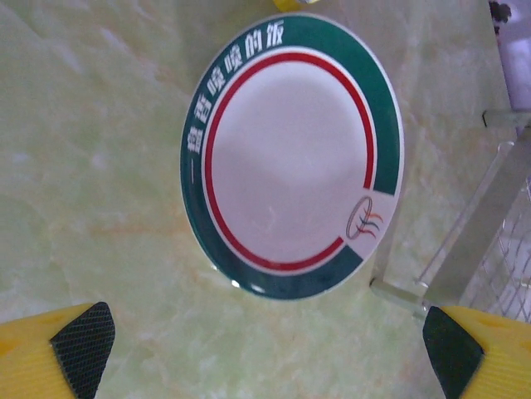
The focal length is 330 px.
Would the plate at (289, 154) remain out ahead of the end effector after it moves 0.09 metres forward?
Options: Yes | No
Yes
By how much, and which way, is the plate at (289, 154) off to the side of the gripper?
right by 0.014 metres
